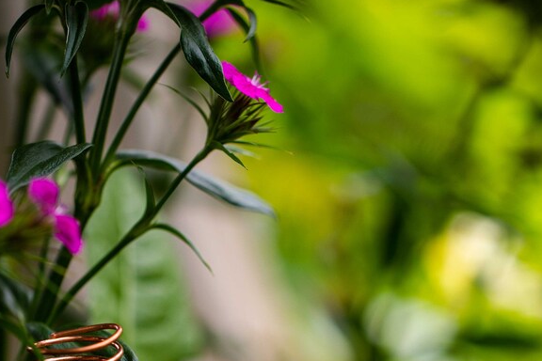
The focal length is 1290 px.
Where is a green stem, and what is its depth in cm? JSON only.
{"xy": [131, 234], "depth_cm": 42.2}
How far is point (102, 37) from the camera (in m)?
0.450
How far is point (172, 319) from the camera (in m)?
0.607
